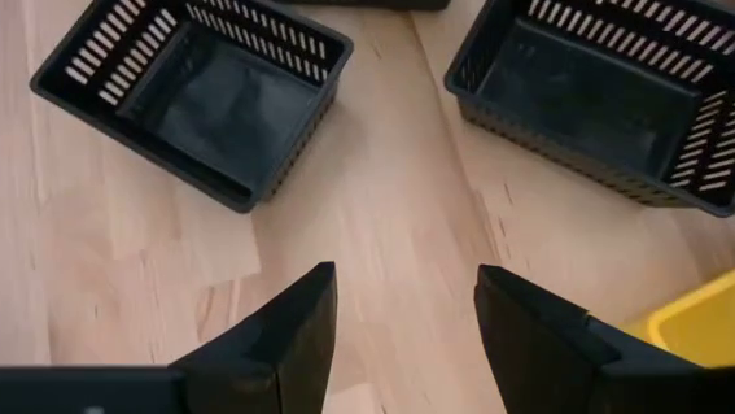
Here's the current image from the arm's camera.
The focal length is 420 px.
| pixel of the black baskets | (193, 81) |
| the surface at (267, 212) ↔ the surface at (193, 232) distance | 5cm. |
